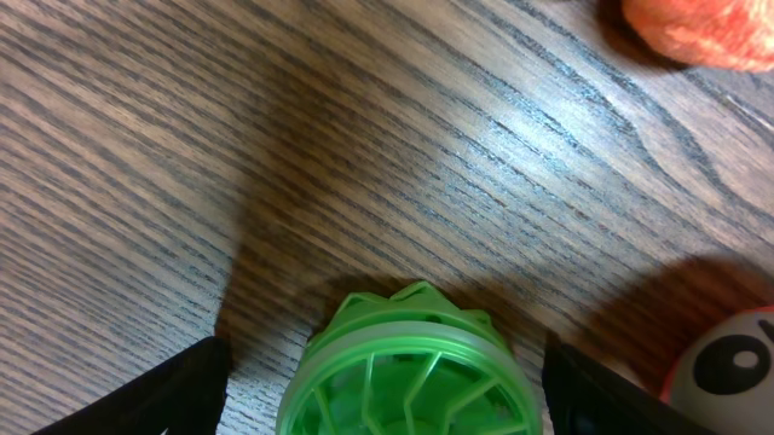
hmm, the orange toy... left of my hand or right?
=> right
